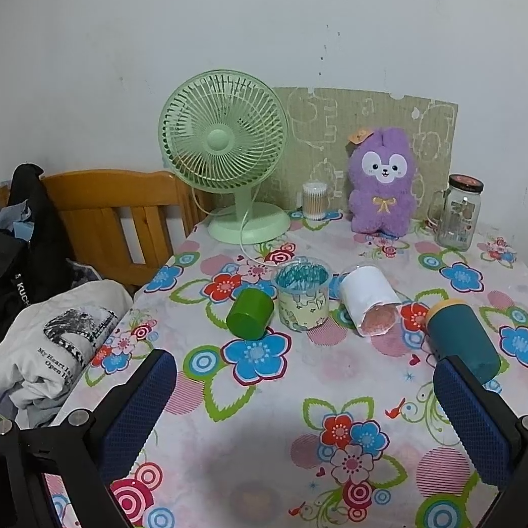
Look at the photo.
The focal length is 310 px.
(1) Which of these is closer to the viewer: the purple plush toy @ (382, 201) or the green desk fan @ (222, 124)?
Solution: That's the green desk fan.
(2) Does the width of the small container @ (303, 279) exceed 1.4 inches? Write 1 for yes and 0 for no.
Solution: 1
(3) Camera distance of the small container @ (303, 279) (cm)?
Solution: Its depth is about 43.2 centimetres.
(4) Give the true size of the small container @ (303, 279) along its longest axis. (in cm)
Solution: About 9.9 centimetres, I think.
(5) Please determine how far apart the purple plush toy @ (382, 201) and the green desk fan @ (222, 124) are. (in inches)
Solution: 13.2 inches or so.
